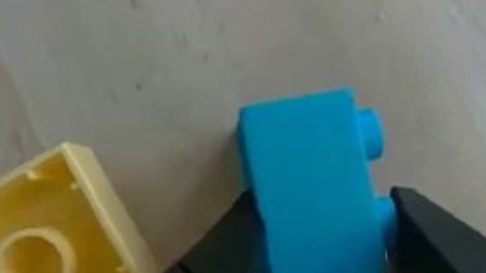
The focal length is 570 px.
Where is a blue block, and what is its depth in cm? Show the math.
Location: (315, 207)
Edge pixels: (255, 204), (372, 186)
Apparent span = √((372 − 255)² + (204 − 186)²) = 118 px
Physical span ≈ 1.9 cm
Depth = focal length × physical span / apparent span = 570 × 1.9 / 118 = 9.2 cm
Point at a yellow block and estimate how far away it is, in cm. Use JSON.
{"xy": [30, 270], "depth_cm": 9.8}
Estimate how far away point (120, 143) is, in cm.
12.1
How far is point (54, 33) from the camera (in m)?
0.12
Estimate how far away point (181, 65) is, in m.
0.12
